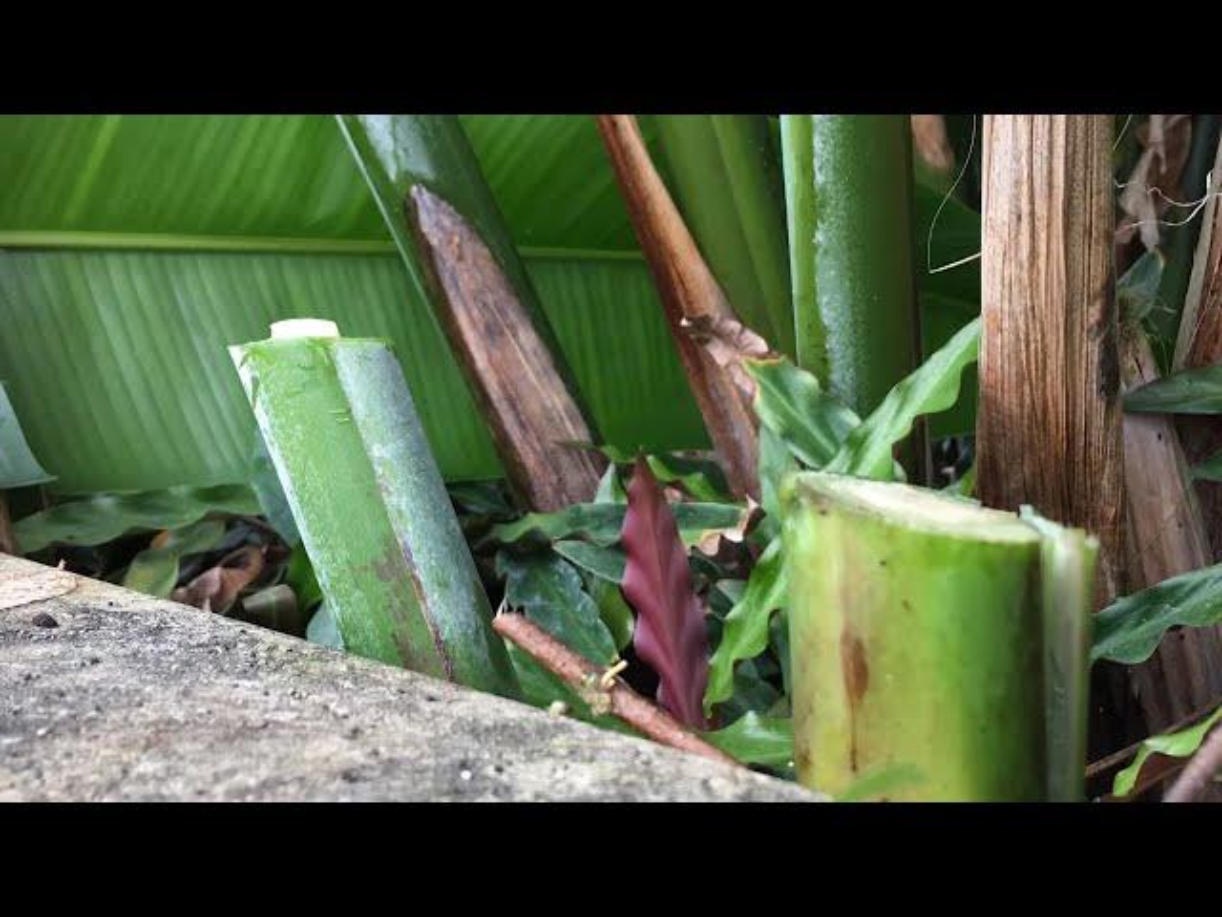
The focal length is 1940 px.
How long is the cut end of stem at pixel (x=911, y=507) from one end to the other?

around 8.8 centimetres

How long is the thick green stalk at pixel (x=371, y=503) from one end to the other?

around 18.4 centimetres

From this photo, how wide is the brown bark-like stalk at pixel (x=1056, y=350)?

around 5.8 centimetres

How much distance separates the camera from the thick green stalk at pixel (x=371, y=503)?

around 89.3 centimetres

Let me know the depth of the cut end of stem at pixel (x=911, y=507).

around 67.5 centimetres

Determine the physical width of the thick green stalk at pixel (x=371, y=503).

around 6.9 centimetres

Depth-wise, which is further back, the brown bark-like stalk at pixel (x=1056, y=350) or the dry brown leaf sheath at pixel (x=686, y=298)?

the dry brown leaf sheath

